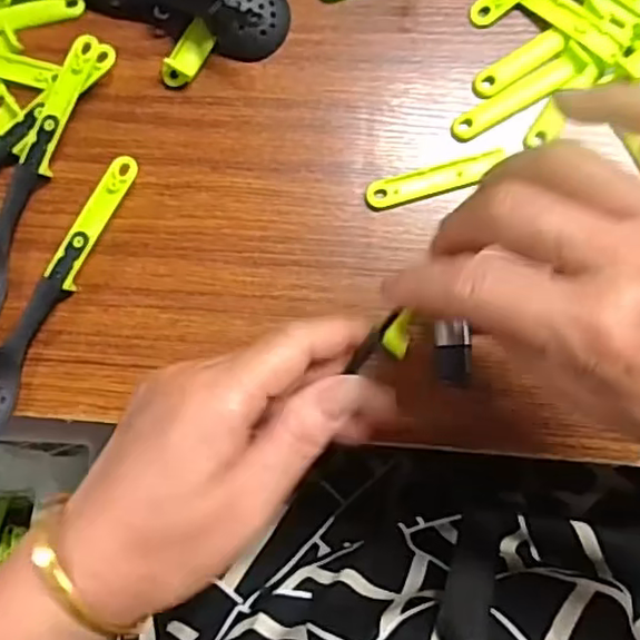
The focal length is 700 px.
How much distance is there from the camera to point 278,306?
37.4cm

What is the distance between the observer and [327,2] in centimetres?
38.7

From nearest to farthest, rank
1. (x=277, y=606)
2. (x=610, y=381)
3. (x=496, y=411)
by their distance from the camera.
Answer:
1. (x=610, y=381)
2. (x=496, y=411)
3. (x=277, y=606)

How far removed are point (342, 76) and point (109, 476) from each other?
24.6cm

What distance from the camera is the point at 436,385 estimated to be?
36.2 cm

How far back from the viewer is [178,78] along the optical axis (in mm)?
380

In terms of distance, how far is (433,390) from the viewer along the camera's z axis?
36.2cm

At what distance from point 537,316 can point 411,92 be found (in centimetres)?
19.6

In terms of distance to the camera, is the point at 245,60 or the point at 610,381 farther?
the point at 245,60

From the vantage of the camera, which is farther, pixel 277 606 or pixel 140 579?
pixel 277 606

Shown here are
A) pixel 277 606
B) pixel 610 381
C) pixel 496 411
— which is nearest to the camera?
pixel 610 381

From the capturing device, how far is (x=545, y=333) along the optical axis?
234mm

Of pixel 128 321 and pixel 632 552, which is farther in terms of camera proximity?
pixel 632 552

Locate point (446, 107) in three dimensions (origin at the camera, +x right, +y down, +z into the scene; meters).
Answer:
(0.069, -0.116, 0.383)

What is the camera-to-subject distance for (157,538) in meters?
0.24

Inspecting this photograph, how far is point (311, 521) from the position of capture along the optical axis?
489 mm

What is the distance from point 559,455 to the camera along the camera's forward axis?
1.207 feet

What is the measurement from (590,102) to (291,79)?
7.15 inches

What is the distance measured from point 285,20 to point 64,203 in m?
0.16

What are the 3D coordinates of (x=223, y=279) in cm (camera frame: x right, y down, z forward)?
(-5.2, -2.2, 37.5)

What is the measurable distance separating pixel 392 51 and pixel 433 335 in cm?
15.9

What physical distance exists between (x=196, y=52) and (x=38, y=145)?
0.325ft

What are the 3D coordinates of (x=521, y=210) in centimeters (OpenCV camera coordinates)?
(6.7, -3.6, 23.6)
